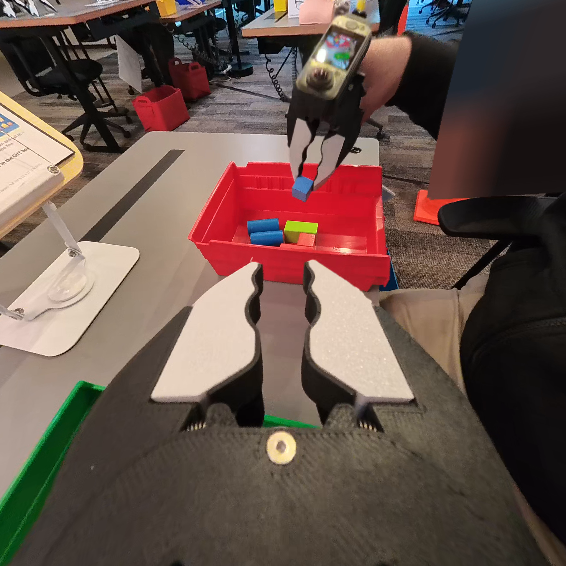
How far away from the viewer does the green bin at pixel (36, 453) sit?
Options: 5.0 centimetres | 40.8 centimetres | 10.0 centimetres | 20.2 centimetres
20.2 centimetres

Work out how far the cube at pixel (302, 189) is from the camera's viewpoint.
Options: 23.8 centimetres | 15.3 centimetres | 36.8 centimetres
36.8 centimetres

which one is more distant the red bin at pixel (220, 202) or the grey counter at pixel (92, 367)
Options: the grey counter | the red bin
the red bin

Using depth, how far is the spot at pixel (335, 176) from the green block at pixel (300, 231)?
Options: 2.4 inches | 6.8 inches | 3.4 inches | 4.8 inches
4.8 inches

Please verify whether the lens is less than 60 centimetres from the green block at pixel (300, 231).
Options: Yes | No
Yes

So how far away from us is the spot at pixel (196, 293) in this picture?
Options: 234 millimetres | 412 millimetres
412 millimetres

